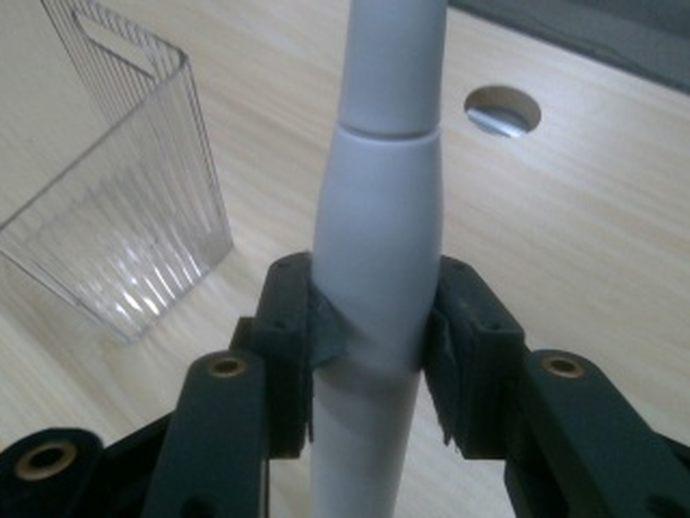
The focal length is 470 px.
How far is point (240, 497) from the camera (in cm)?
4.8
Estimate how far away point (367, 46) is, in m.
0.07
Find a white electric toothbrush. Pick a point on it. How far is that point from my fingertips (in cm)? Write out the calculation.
Where the fingertips would meet: at (359, 294), depth ≈ 11.2 cm
White electric toothbrush: at (376, 255), depth ≈ 8.1 cm
Ahead = object depth - fingertip depth = 8.1 - 11.2 = -3.1 cm
Right of the fingertips ≈ 0.0 cm
Down from the fingertips ≈ -0.9 cm
Straight-line distance = √(ahead² + right² + down²) = √((-3.1)² + 0.0² + (-0.9)²) = 3.2 cm
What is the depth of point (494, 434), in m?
0.08
